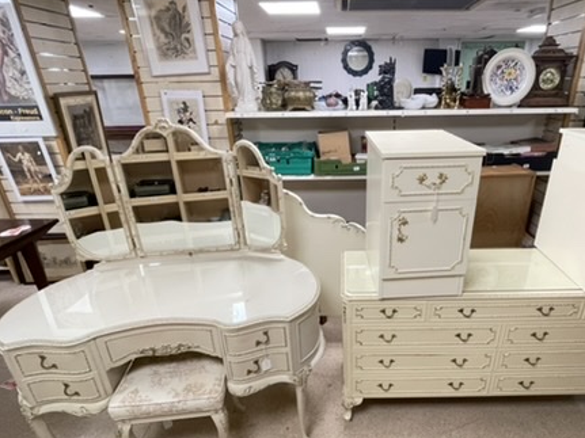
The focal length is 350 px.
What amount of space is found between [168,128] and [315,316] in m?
1.14

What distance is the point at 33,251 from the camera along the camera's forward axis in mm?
2607

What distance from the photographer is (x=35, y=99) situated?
9.83 ft

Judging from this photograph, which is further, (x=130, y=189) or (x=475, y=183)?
(x=130, y=189)

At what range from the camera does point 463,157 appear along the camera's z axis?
4.11 feet

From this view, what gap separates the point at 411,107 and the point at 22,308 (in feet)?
8.69

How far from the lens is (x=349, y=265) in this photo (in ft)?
5.89

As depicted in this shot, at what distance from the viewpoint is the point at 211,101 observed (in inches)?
114

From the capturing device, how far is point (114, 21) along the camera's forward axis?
16.2 ft

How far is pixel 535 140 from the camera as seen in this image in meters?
2.83

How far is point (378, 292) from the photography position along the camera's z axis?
152 cm

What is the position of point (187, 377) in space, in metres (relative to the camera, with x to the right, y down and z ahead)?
(-0.44, 0.71, 1.58)

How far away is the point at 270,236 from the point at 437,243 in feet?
2.89

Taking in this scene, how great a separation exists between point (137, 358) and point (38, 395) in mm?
360

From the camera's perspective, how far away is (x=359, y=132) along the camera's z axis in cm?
317

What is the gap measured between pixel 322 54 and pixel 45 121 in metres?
6.50

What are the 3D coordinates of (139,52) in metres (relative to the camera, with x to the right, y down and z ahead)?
(-1.09, -1.23, 2.87)

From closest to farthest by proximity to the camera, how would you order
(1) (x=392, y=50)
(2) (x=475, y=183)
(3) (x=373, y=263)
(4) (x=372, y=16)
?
1. (2) (x=475, y=183)
2. (3) (x=373, y=263)
3. (4) (x=372, y=16)
4. (1) (x=392, y=50)

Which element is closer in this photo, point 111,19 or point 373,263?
point 373,263

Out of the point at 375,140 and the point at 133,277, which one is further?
the point at 133,277

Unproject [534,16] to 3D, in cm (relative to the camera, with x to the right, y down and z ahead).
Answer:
(335, -278, 444)

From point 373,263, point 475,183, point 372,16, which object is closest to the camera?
point 475,183

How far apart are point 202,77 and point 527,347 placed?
2.82 m
